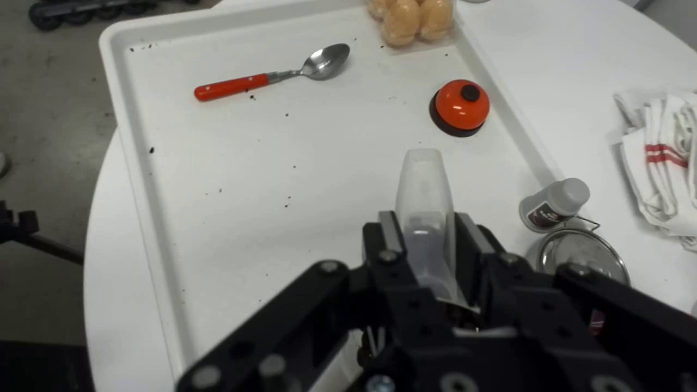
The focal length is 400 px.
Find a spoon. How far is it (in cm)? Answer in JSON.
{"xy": [325, 60], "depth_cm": 48.1}
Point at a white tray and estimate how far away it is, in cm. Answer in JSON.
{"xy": [262, 184], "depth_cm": 43.4}
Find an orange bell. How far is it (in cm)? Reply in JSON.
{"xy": [458, 108], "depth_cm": 46.3}
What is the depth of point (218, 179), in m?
0.430
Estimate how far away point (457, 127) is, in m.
0.477
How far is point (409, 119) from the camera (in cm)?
49.2
